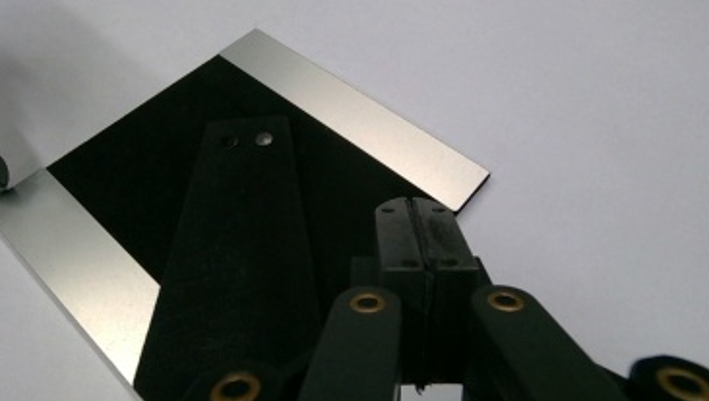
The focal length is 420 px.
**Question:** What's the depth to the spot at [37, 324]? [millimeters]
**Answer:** 164 millimeters

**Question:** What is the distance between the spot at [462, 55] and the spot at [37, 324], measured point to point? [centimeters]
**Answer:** 23.5 centimeters

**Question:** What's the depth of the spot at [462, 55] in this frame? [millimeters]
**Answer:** 237 millimeters

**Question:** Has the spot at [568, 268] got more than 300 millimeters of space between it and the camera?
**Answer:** no

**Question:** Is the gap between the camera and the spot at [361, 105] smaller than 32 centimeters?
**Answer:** yes

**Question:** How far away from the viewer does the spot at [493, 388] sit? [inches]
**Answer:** 2.5 inches

